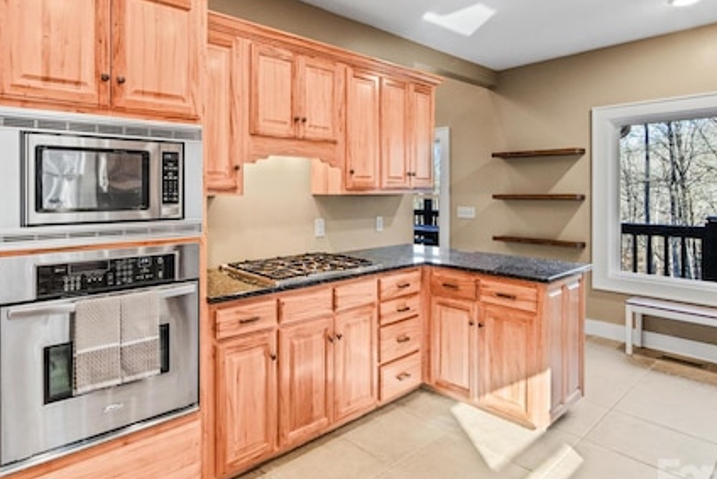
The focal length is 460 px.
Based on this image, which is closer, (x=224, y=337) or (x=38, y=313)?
(x=38, y=313)

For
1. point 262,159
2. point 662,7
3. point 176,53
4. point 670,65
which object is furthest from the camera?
point 670,65

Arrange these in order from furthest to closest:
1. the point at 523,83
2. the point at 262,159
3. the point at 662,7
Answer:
1. the point at 523,83
2. the point at 662,7
3. the point at 262,159

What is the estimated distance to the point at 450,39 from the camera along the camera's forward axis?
4.23m

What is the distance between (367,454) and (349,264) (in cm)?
109

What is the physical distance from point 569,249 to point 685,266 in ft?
3.59

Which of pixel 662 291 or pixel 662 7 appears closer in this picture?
pixel 662 7

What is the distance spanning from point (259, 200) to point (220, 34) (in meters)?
1.11

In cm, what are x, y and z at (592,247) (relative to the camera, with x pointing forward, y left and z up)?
(495, -224, -5)

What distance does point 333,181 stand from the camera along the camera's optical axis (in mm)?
3250

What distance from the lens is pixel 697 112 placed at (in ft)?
14.3

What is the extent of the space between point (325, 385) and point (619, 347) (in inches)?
130

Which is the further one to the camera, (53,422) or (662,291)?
(662,291)

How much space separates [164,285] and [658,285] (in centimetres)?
447

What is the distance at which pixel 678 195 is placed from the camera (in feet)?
16.8

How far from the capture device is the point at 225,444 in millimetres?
2275

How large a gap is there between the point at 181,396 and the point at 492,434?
1924mm

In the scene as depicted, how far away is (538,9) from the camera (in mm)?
3621

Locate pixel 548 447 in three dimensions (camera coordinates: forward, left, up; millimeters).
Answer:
(2962, -1051, -1169)

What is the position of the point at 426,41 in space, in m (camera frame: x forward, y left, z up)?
(4.23, -0.61, 1.83)

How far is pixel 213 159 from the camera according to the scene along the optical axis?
2421 millimetres

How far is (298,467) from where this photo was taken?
2.55 m

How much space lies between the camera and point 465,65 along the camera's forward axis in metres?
4.94
